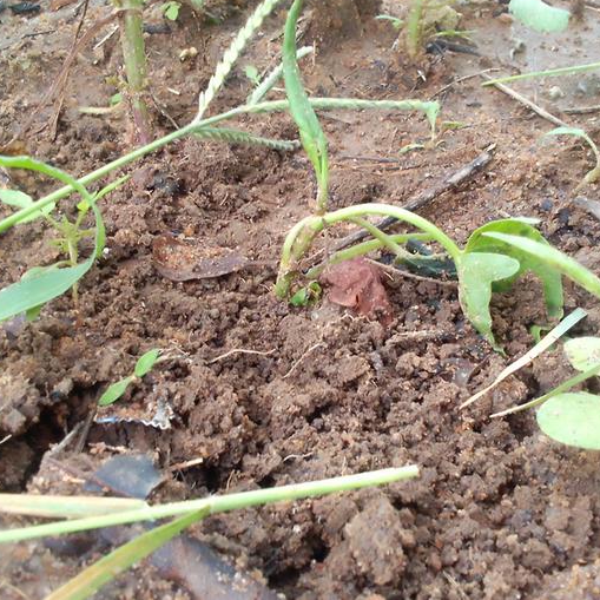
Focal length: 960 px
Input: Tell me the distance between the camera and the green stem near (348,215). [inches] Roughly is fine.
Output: The camera is separated from the green stem near (348,215) by 9 inches.
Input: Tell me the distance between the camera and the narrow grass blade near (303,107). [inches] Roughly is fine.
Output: The camera is separated from the narrow grass blade near (303,107) by 9 inches.
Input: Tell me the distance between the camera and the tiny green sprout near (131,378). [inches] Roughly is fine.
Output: The camera is separated from the tiny green sprout near (131,378) by 9 inches.
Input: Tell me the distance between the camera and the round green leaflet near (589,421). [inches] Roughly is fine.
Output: The camera is separated from the round green leaflet near (589,421) by 8 inches.
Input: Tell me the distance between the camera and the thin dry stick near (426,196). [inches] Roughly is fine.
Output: The camera is separated from the thin dry stick near (426,196) by 11 inches.
